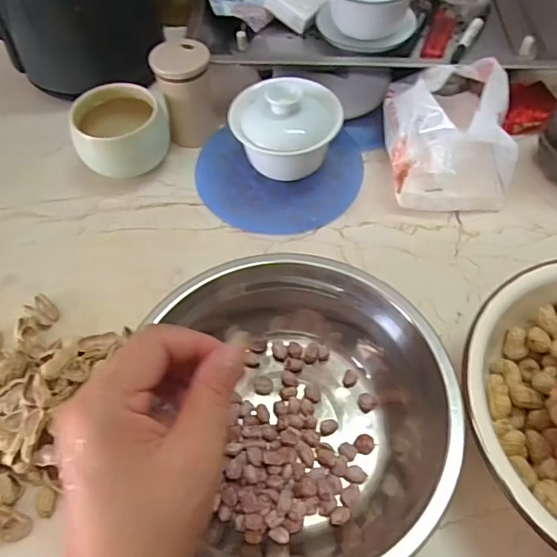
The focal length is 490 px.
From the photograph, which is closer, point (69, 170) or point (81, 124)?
point (81, 124)

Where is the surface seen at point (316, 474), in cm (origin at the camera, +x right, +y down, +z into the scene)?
(2.4, 12.1, 30.3)

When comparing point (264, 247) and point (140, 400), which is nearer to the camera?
point (140, 400)

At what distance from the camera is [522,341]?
12.71 inches

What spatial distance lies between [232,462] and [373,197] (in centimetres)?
25.9

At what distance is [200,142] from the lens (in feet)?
1.594

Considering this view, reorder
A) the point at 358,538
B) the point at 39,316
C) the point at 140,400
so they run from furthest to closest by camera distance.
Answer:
the point at 39,316
the point at 358,538
the point at 140,400

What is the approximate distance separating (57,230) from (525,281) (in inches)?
14.59

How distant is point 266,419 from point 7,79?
56.2cm

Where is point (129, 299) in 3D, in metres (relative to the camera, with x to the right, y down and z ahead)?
(-0.118, 0.017, 0.391)

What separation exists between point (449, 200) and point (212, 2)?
12.28 inches

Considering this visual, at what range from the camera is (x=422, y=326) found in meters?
0.300

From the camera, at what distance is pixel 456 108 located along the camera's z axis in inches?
18.93

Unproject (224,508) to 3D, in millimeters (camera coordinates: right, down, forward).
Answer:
(-32, 137, 292)

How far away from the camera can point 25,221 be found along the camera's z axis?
0.427 m

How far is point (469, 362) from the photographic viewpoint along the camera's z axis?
28.6 centimetres

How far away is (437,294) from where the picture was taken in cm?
38.2

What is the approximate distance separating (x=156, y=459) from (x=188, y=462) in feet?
0.041

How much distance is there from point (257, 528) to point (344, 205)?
270mm

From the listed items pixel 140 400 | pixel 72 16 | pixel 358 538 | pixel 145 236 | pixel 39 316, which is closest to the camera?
pixel 140 400

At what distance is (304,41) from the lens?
511 mm

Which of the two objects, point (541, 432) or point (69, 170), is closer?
point (541, 432)

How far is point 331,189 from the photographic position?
17.41 inches
